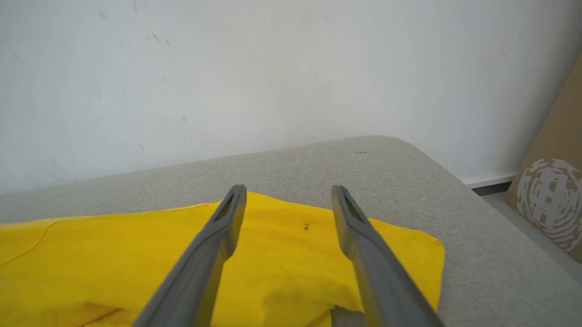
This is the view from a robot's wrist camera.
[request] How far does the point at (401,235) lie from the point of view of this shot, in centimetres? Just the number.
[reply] 20.3
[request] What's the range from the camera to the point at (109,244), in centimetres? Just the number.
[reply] 20.1
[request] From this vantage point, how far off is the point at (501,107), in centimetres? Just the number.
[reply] 53.7
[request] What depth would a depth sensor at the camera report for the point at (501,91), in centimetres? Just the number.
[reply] 51.5
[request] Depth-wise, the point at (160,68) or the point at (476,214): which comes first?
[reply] point at (476,214)
